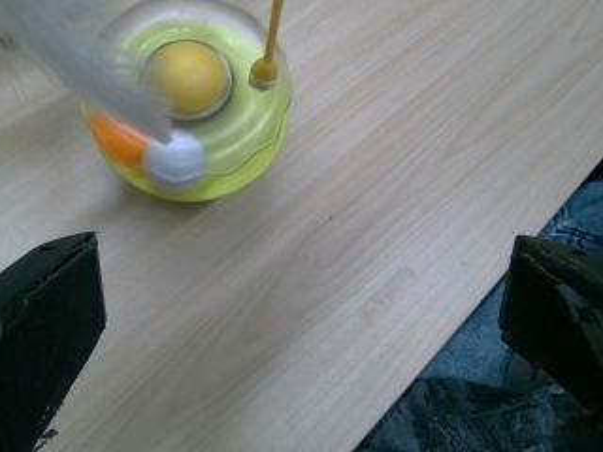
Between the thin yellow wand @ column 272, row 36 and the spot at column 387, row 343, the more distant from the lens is the spot at column 387, row 343.
